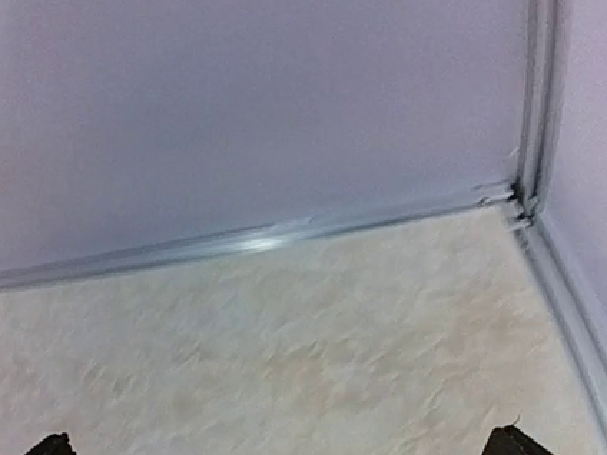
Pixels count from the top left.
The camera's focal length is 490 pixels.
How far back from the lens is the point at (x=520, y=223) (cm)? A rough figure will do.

48 cm

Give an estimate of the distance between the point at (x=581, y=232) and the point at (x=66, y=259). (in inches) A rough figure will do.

23 in

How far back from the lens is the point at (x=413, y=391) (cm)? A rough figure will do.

36 cm

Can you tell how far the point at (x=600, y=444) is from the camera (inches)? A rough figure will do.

12 in

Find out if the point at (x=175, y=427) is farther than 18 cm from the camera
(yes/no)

yes

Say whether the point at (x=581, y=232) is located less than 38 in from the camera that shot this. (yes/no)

yes

